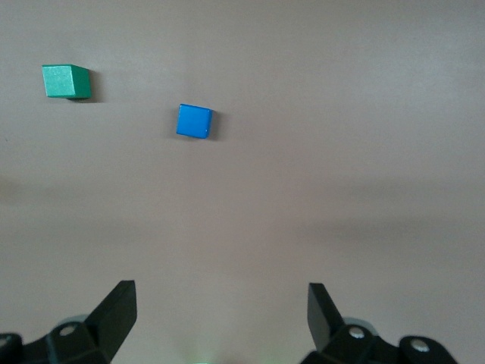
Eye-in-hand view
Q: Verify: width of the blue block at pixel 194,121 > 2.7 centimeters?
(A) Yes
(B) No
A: (A)
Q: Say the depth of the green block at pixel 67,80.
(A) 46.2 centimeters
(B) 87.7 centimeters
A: (A)
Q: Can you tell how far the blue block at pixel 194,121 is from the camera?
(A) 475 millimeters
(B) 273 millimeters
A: (A)
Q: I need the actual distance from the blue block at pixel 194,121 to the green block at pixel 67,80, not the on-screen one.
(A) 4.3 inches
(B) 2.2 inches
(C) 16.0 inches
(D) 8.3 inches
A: (D)
